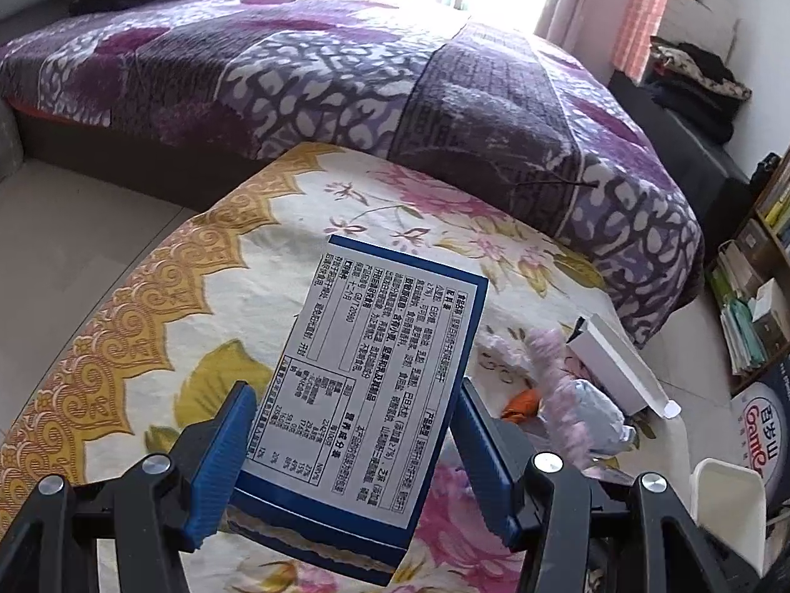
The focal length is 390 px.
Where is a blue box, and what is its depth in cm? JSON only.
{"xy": [367, 398], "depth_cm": 10.9}
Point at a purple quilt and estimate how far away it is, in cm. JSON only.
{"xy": [361, 74], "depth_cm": 50.3}
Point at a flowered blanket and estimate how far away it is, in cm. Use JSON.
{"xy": [123, 380], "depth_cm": 26.1}
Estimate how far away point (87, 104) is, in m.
0.594
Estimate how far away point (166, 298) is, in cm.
31.6
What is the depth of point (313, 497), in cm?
9.7
